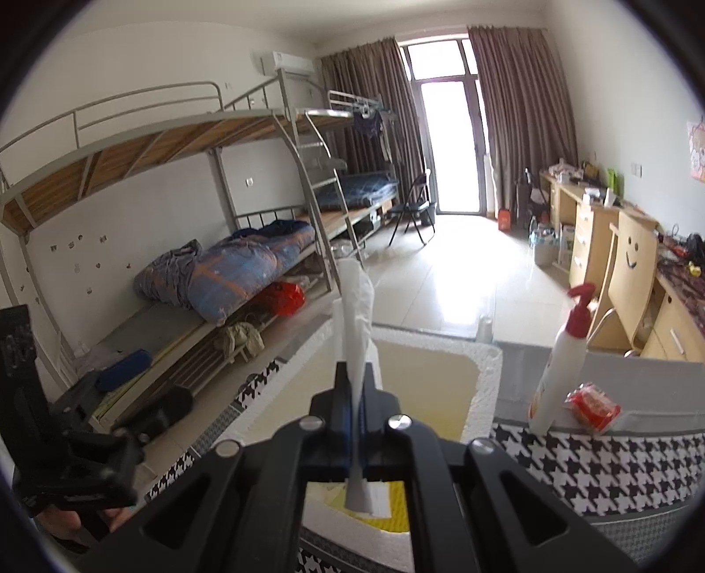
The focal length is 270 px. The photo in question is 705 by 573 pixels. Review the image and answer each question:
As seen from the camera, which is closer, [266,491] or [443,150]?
[266,491]

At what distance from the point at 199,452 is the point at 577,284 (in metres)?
2.13

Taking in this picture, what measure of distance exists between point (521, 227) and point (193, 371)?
347.7cm

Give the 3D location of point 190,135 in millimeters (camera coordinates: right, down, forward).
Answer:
(-1033, -1044, 1240)

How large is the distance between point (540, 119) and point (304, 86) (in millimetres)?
3154

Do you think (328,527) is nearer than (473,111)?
Yes

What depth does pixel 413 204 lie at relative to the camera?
2871 millimetres

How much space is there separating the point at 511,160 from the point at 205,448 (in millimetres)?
3706

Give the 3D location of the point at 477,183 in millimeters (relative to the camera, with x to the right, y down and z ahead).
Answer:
(1694, -1594, 3147)

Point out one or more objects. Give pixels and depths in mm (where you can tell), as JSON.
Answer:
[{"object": "red packet", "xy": [593, 408]}, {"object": "box", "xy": [485, 379], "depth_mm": 175}, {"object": "thin white foam sheet", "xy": [355, 318], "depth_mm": 120}]

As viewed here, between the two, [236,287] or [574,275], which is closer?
[236,287]

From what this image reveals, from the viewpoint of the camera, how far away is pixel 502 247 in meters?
2.45

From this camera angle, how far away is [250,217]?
242.1cm

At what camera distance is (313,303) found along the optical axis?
2132 millimetres

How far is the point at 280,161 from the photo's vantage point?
2.80 meters

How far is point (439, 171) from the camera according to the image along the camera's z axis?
331.3cm

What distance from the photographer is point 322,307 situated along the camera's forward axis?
6.713 ft

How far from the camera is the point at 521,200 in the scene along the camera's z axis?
2.46m
